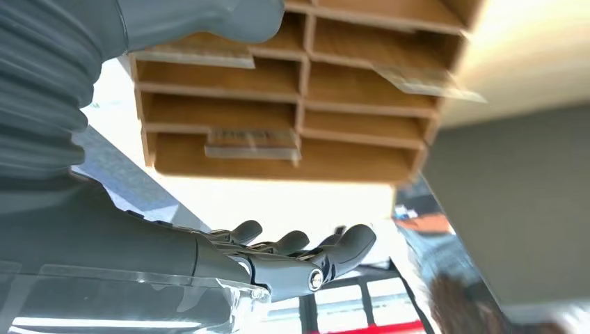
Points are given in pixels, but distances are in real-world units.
spatial distance the spot at pixel (222,108) to the spot at pixel (509,250)	24 cm
the spot at pixel (222,108) z distance from camera	21 cm
point-to-point distance the spot at pixel (428,121)–the spot at pixel (368,131)	5 cm
depth at the spot at pixel (329,31)	20 cm
deeper object, the spot at pixel (433,282) vs the spot at pixel (370,173)	The spot at pixel (433,282)
straight-line distance the spot at pixel (370,173) to the spot at pixel (433,282)	75 cm
the spot at pixel (428,121) range from camera	23 cm
lens-to-spot at pixel (368,131) distance	22 cm
